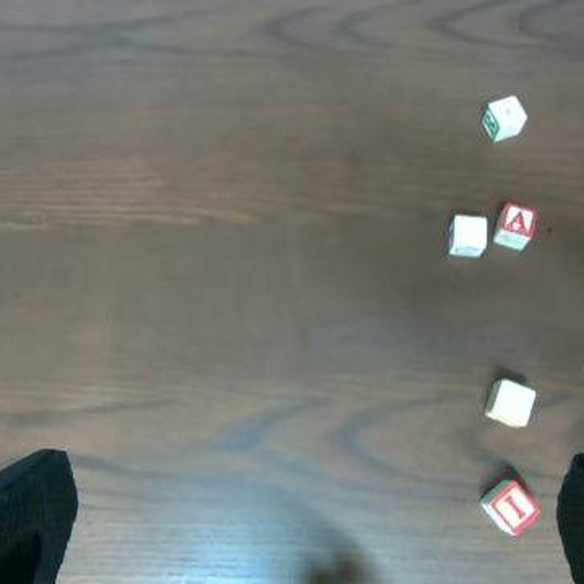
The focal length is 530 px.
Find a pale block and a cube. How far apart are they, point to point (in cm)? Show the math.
Pale block: at (511, 399), depth ≈ 44.7 cm
Cube: at (505, 119), depth ≈ 53.2 cm
Offset across the image ≈ 26.8 cm
Depth offset = 53.2 − 44.7 = 8.5 cm
Distance = √(offset across the image² + depth offset²) = √(26.8² + 8.5²) = 28.1 cm
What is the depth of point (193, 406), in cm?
48.8
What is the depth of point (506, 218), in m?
0.497
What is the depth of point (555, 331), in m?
0.493
